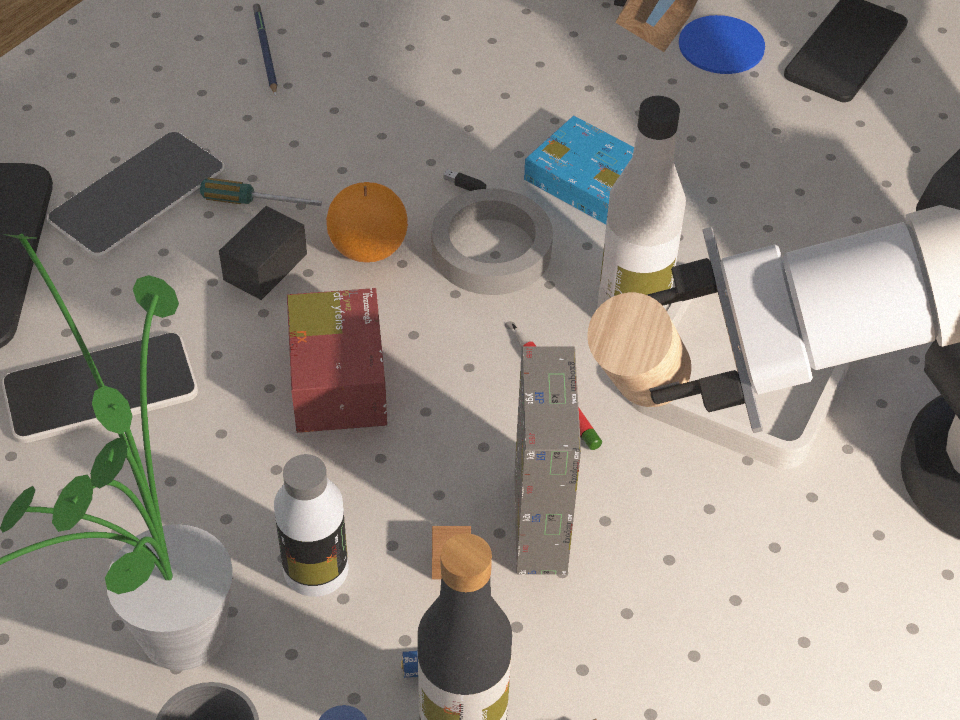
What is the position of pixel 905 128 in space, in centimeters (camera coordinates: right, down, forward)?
(40.4, -22.0, 152.4)

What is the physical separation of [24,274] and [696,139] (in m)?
0.623

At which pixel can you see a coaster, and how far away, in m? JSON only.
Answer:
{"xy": [721, 44], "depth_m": 1.591}

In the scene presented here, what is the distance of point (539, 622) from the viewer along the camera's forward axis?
117.7 centimetres

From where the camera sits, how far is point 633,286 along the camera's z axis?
1299 mm

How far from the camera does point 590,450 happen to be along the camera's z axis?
127.7 centimetres

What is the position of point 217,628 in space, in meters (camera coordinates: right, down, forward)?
(-0.183, 0.187, 1.121)

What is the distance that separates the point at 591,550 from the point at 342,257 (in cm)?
36.4

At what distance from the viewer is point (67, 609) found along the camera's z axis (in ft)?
3.864

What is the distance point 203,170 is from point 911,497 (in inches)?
26.91

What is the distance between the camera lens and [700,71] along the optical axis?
157.1 centimetres

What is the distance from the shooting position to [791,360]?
2.970 ft

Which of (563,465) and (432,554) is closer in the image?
(563,465)

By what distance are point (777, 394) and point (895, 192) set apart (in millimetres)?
275

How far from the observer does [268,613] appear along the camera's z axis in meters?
1.178

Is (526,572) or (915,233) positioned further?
(526,572)

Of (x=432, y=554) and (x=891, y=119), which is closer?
(x=432, y=554)

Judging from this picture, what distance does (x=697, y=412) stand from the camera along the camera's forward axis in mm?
1270
